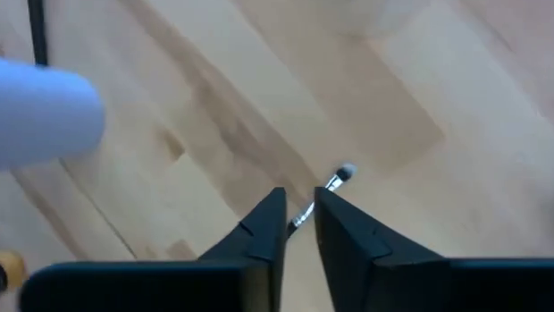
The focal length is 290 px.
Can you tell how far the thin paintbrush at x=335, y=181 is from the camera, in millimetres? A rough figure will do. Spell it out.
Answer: one hundred eighty millimetres
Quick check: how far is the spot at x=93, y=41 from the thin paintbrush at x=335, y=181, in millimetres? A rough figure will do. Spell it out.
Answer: one hundred ninety-five millimetres
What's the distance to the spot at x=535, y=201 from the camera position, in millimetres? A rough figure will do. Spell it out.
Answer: one hundred sixty-two millimetres
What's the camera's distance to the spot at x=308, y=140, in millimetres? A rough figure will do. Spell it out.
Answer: one hundred eighty-three millimetres
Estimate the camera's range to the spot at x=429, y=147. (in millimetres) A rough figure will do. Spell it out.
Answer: one hundred sixty-nine millimetres
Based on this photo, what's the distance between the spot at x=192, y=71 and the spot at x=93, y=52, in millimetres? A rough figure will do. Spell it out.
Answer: seventy-nine millimetres
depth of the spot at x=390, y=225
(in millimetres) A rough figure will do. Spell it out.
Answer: one hundred seventy-nine millimetres
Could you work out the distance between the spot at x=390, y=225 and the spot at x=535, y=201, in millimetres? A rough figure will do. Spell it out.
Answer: eighty millimetres
